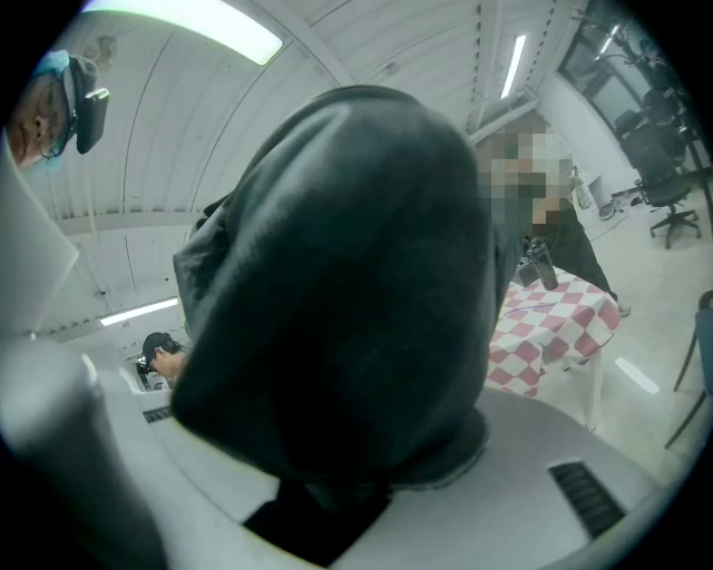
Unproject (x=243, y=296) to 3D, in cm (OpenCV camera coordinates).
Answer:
(-6.4, 0.5, 8.7)

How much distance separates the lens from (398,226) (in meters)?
0.088

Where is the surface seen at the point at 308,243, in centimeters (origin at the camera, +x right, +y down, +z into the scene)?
(-2.5, -2.4, 8.7)

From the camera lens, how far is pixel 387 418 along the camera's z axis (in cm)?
8.2

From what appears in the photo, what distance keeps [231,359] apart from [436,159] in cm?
17.5

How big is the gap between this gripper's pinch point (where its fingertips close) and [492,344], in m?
0.690

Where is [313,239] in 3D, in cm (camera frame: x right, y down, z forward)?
(-2.2, -2.5, 8.7)

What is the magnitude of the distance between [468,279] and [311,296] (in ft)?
0.293

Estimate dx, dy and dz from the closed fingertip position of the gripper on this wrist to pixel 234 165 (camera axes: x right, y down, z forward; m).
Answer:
(-1.267, -1.351, 1.241)

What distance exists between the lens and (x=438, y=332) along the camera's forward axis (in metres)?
0.085

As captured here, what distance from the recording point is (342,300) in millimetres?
91

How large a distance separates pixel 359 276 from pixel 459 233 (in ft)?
0.212

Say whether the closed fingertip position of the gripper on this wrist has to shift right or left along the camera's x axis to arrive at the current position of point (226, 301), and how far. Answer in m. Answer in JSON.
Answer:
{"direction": "left", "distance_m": 0.070}

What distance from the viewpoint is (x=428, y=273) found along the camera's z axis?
0.285 ft

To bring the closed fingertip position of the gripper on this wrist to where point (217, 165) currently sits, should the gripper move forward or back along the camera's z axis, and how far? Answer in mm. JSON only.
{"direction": "forward", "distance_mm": 1103}

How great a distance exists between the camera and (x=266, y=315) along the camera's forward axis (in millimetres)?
87

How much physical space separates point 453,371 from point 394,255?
76 millimetres

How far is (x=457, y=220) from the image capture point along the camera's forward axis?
3.50 inches

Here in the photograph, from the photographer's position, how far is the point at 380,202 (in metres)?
0.087

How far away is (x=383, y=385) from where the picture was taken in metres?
0.083

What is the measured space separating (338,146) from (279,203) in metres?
0.048
